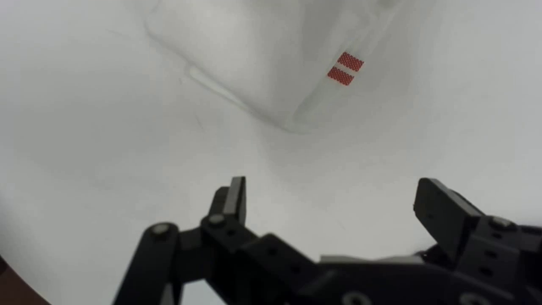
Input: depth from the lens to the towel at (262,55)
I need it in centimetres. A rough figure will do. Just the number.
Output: 28
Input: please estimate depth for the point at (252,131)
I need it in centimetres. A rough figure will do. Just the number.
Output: 33
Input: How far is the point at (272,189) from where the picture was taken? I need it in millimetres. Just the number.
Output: 374
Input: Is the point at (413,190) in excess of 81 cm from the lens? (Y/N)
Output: N.
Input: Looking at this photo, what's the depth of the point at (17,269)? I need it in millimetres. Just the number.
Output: 495
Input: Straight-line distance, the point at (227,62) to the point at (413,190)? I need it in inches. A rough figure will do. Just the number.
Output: 10
